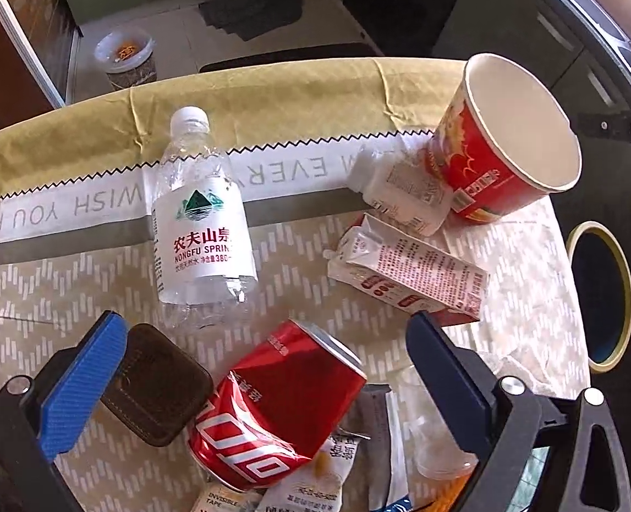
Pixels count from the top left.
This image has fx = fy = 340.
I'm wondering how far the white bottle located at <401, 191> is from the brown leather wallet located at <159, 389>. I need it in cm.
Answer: Approximately 22.3 cm.
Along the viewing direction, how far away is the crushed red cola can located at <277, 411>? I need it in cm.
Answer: Approximately 18.4 cm.
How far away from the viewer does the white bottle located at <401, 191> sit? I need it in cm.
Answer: Approximately 24.7 cm.
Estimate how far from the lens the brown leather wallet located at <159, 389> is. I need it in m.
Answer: Approximately 0.200 m.
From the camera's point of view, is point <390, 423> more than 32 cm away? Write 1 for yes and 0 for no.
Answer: 0
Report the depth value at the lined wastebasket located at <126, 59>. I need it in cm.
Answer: Approximately 93.3 cm.
